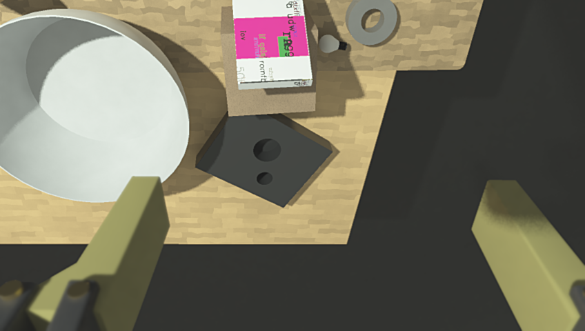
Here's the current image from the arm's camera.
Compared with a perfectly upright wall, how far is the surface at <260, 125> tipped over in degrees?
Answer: 90°
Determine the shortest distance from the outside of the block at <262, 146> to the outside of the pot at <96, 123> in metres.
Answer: 0.057 meters
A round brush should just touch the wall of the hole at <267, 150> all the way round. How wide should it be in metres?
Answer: 0.043 meters
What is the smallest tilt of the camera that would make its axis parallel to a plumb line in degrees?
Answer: 37°
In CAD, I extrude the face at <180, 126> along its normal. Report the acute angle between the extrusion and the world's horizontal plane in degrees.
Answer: 17°
